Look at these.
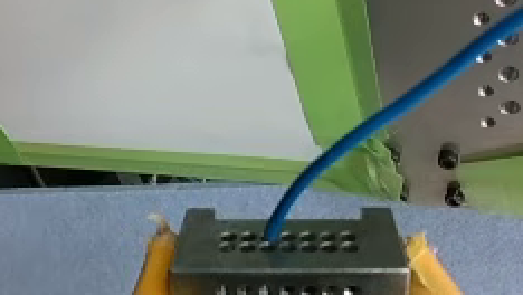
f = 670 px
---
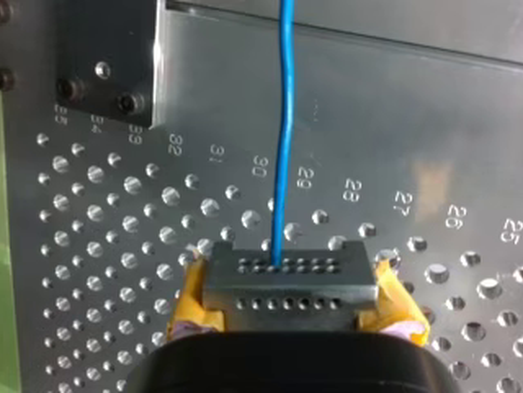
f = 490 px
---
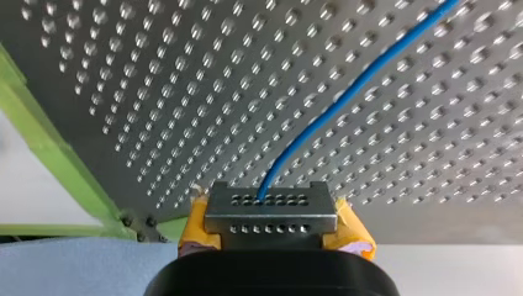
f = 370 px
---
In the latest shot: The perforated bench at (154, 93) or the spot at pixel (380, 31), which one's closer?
The spot at pixel (380, 31)
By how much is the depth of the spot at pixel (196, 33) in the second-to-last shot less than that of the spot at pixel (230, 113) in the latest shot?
7.4 centimeters
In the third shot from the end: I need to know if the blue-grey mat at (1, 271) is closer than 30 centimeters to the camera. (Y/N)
N
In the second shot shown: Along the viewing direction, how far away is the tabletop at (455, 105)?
About 17.2 centimeters
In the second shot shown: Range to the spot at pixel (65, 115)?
About 23.3 centimeters
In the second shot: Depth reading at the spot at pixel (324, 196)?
About 20.0 centimeters
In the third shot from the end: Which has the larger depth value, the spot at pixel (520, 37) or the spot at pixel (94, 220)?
The spot at pixel (94, 220)
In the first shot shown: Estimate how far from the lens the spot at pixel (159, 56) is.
About 37.1 centimeters
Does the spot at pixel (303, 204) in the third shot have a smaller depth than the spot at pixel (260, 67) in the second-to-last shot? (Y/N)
Y
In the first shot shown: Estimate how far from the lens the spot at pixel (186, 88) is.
About 38.2 centimeters
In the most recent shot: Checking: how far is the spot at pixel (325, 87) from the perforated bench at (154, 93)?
About 12.2 centimeters
